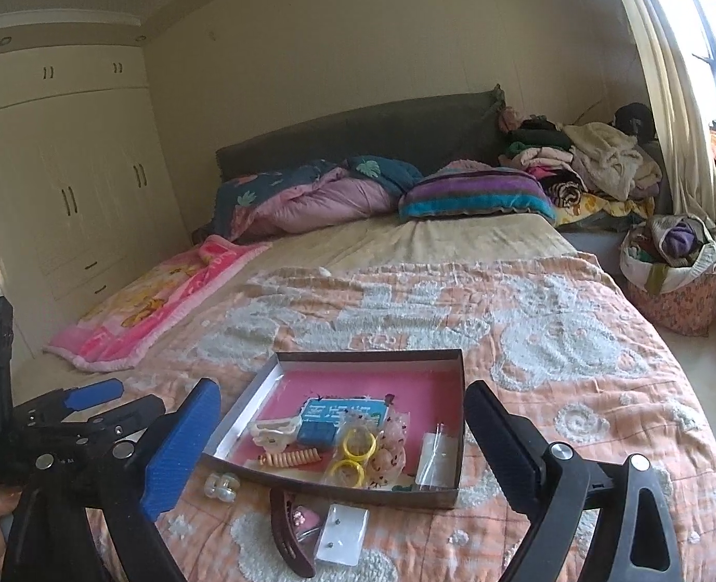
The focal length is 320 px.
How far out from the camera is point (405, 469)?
0.31 m

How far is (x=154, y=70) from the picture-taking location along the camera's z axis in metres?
2.08

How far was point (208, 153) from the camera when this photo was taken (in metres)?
2.38

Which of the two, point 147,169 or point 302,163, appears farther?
point 147,169

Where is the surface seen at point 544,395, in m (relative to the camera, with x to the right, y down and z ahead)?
(0.246, 0.135, 0.351)

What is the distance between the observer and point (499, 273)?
690 mm

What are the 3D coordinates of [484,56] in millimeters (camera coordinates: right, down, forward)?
(888, -1597, 1620)

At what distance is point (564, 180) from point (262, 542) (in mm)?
1727

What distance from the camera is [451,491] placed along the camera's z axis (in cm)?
23.7

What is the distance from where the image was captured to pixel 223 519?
0.27 meters

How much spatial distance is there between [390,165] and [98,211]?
87.02 inches

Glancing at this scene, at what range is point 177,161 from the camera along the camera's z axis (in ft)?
8.10

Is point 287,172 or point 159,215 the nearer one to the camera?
point 287,172

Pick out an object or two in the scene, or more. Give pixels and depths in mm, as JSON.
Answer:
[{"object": "beads", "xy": [223, 487], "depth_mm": 285}, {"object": "brown clip", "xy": [288, 539], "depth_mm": 230}]

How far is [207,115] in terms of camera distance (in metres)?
2.24

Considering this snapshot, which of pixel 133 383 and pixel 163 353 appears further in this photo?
pixel 163 353

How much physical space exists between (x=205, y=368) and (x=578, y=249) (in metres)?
1.61

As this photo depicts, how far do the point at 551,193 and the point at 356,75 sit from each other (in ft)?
5.12
